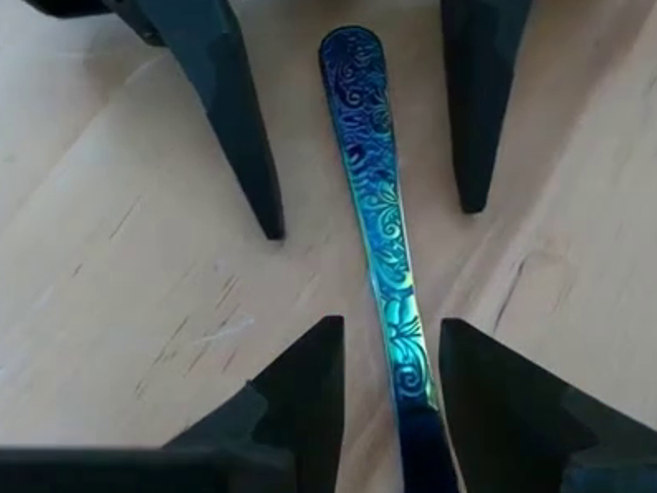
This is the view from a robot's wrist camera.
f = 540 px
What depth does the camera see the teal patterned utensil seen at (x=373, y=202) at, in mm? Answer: 150 mm
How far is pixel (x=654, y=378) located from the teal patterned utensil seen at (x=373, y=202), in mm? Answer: 87 mm
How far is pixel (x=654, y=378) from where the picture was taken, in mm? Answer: 136 mm
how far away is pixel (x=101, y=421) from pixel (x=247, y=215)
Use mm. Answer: 67 mm
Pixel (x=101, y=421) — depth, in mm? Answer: 143 mm
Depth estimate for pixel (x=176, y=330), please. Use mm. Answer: 149 mm
